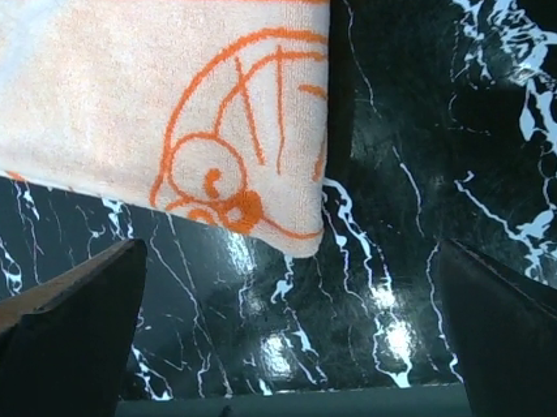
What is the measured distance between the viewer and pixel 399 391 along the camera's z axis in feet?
1.078

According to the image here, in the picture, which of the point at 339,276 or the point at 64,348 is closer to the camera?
the point at 64,348

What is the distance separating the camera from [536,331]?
0.090 m

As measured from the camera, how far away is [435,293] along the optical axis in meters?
0.298

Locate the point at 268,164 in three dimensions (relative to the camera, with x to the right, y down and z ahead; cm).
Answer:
(-0.6, -2.6, 30.1)

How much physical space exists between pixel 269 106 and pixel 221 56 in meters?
0.044

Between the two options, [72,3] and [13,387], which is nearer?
[13,387]

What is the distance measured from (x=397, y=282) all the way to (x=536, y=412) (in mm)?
218

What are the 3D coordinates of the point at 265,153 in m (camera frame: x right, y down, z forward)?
(-0.007, -0.033, 0.301)

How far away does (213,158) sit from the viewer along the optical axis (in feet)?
1.046

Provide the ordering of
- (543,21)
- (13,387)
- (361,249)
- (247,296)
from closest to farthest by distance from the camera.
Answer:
(13,387), (543,21), (361,249), (247,296)

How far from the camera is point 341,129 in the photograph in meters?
0.298

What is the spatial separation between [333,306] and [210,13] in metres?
0.196

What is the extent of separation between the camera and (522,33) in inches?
9.50

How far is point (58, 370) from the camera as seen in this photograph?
99 millimetres

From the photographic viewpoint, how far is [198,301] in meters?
0.385

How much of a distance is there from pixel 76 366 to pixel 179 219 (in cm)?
26.9

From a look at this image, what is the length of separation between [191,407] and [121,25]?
29.5 centimetres

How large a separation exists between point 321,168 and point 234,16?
9.8 cm

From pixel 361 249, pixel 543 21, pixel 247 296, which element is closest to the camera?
pixel 543 21

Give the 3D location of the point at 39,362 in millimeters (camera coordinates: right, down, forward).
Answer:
(-42, 27, 92)

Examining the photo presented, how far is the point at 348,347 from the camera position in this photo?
336 mm

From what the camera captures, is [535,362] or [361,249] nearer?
[535,362]
